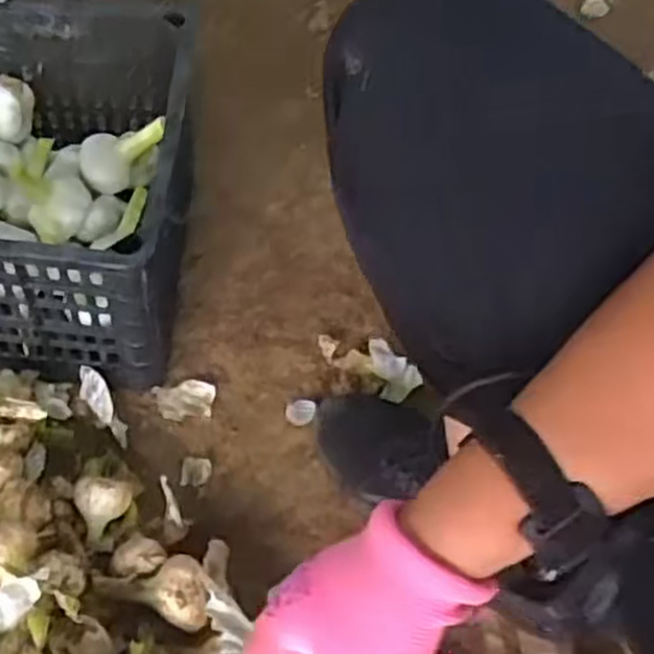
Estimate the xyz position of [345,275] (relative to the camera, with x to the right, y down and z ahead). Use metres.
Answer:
(0.014, -0.057, 0.875)

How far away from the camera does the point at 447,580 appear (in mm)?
381

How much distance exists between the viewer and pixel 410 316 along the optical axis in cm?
54.5

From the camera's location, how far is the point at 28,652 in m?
0.578

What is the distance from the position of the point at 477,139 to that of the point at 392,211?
6.4cm

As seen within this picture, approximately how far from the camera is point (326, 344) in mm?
817

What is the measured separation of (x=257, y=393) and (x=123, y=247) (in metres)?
0.253

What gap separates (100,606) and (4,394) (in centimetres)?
21.1

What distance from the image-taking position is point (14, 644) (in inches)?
22.81

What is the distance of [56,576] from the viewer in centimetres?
60.8

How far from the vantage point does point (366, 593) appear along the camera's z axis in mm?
384

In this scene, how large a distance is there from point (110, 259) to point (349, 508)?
0.322m

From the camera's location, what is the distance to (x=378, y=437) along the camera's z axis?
2.352ft

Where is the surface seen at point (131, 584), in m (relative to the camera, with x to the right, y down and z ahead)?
(-0.161, 0.209, 0.647)

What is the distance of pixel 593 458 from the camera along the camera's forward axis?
0.391 m

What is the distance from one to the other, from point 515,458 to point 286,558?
14.77 inches

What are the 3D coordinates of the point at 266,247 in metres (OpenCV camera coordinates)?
(-0.069, -0.088, 0.872)
